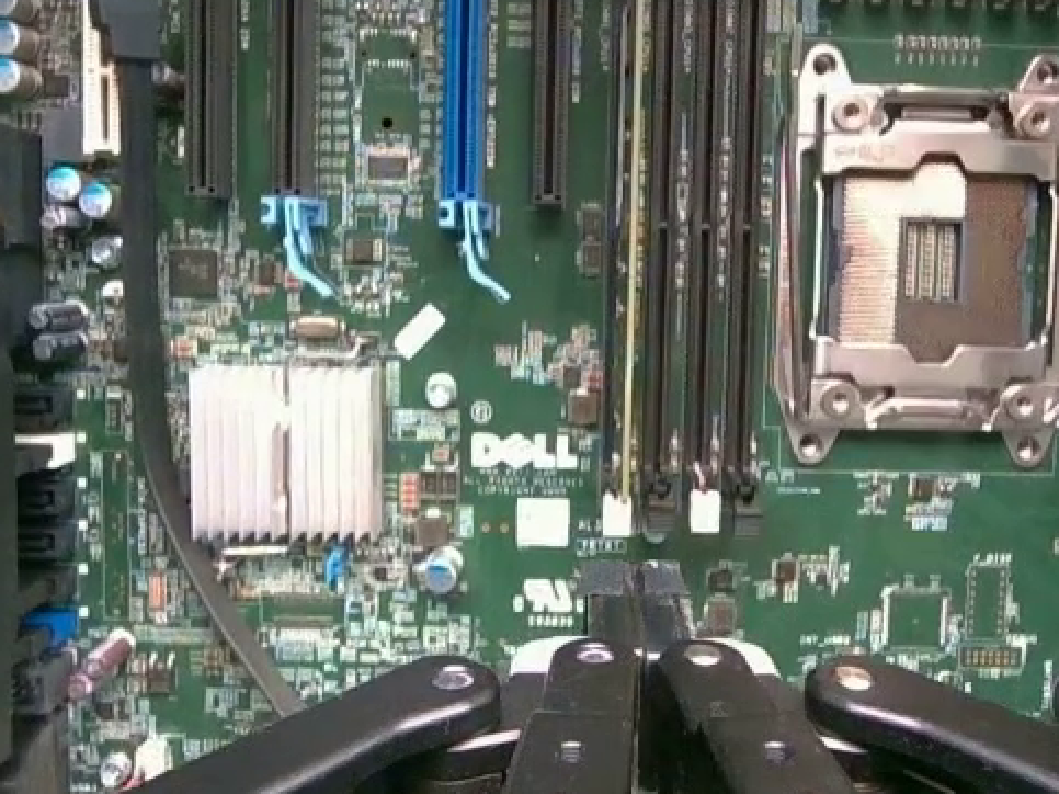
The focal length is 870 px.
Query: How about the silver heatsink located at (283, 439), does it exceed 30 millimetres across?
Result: yes
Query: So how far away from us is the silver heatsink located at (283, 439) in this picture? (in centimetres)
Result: 20.9 centimetres
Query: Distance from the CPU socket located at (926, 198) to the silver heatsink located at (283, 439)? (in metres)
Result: 0.168 metres
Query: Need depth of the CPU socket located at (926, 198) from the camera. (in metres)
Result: 0.212 metres
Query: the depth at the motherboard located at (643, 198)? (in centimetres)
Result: 21.1 centimetres
